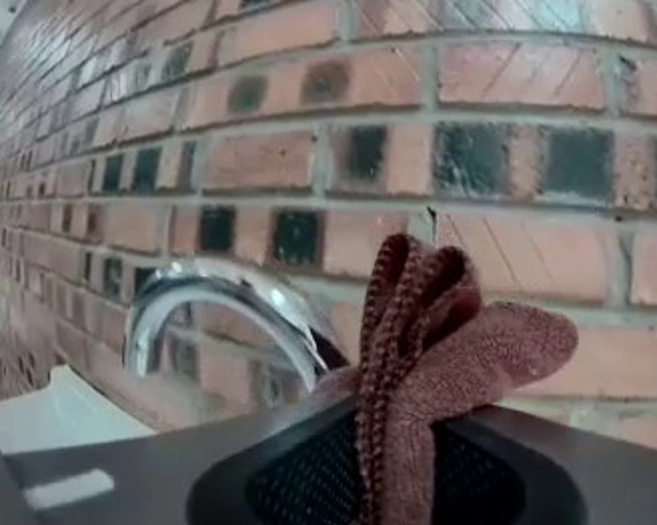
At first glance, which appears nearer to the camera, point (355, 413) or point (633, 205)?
point (355, 413)

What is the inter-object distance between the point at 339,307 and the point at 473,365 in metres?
0.134

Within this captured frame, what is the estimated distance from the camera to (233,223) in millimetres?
249

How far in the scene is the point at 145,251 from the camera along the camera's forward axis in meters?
0.305

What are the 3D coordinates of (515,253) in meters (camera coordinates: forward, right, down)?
(0.157, 0.110, -0.005)

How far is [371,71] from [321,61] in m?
0.045

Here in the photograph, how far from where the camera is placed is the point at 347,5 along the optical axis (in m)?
0.201

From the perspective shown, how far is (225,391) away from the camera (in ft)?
0.862

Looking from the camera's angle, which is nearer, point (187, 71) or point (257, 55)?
point (257, 55)

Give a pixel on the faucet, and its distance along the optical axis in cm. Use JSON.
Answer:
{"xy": [241, 289], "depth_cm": 13.3}

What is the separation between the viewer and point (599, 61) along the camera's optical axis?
0.399 ft

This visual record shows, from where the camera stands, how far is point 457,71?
166mm

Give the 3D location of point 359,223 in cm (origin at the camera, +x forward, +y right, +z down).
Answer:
(20.1, 2.0, -2.6)

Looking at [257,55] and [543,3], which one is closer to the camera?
[543,3]

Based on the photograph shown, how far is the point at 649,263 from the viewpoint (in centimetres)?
11.8

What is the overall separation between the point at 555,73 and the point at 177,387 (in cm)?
41.6

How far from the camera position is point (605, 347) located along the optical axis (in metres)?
0.132

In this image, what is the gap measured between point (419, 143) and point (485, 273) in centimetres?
9.4

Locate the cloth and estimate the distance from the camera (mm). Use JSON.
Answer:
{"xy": [423, 339], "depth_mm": 87}
